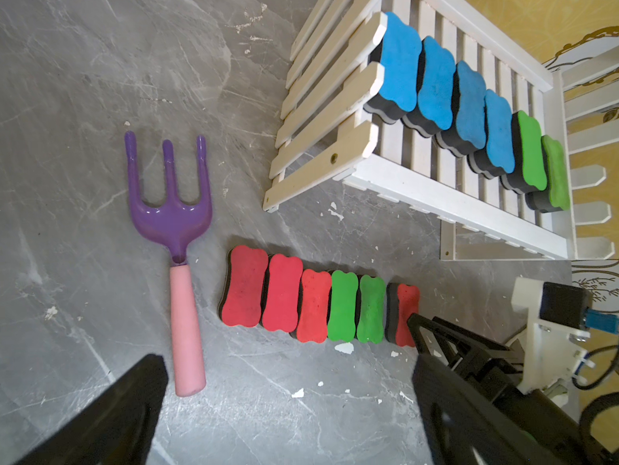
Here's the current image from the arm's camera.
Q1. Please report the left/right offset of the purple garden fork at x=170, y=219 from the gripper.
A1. 4.2 in left

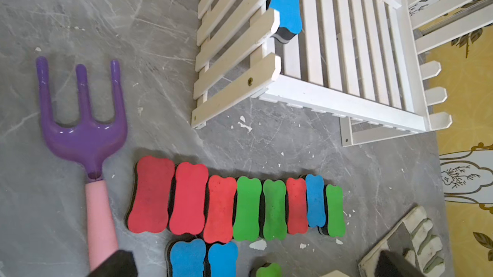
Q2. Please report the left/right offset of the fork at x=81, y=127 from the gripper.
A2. 6.6 in left

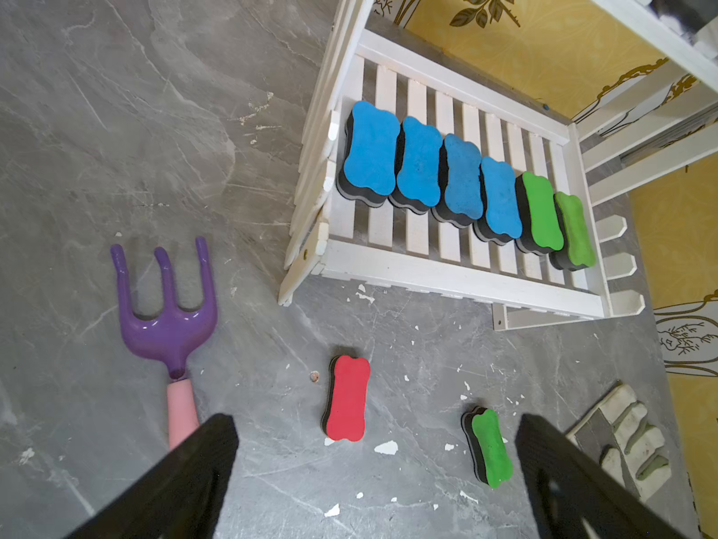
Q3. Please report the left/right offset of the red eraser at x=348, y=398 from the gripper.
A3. 0.9 in left

